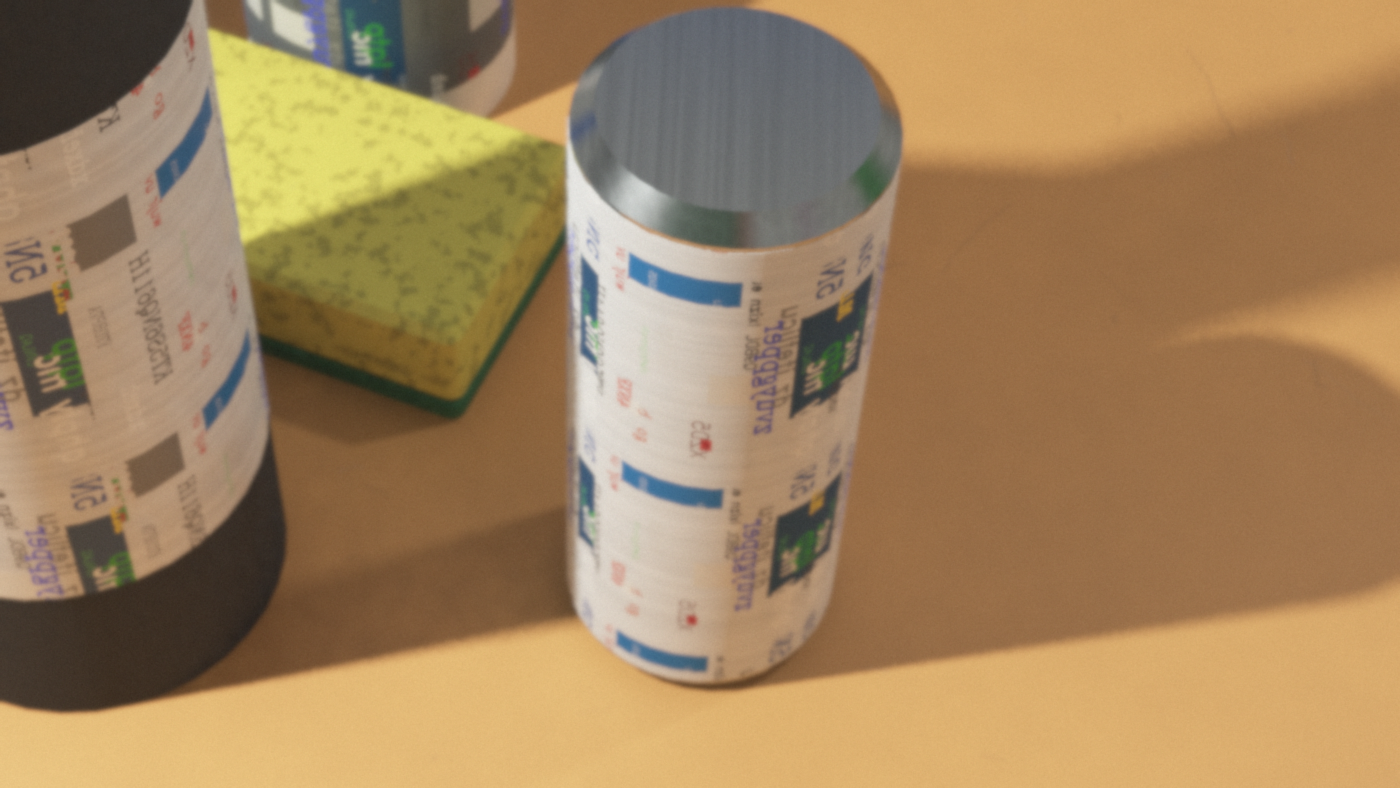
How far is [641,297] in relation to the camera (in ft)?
1.220

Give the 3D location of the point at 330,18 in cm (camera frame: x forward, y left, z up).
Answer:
(51.2, 8.0, 8.1)

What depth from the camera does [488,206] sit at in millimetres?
498

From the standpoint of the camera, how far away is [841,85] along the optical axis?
1.226 ft

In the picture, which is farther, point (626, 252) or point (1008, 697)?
point (1008, 697)

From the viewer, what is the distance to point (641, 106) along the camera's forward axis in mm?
369

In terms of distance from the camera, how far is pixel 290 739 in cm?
44.9

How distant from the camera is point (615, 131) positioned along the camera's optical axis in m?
0.365

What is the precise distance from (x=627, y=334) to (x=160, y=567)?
0.103 m

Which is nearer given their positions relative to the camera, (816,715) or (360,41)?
(816,715)

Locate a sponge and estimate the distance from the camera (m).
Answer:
(384,225), 0.493 m

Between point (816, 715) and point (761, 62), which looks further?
point (816, 715)

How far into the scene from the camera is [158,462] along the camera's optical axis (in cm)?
40.3

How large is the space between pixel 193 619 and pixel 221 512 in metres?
0.026

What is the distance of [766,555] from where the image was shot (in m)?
0.425

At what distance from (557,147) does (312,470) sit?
0.087 metres

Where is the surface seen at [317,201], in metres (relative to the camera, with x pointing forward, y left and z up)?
(0.496, 0.080, 0.040)
